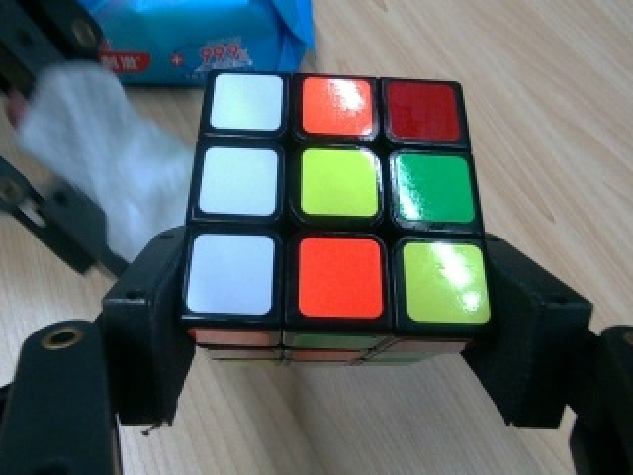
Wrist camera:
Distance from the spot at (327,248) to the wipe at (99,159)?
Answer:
~7.1 cm.
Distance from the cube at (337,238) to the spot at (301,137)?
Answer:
~2.1 cm.
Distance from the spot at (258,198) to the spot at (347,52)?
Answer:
~23.2 cm.
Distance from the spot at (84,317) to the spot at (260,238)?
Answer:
~14.5 cm.
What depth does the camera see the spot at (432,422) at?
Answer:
~18.3 cm.
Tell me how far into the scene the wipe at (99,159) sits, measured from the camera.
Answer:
~10.6 cm.
